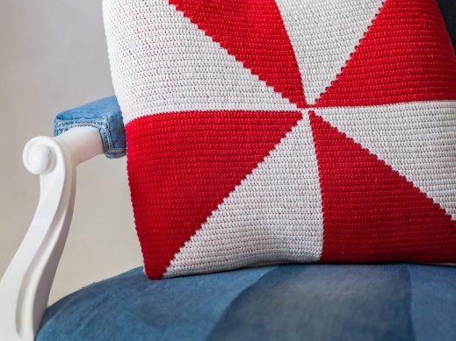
### what depth is the blue chair seat cushion at
1: 146.7 centimeters
2: 94.6 centimeters
2

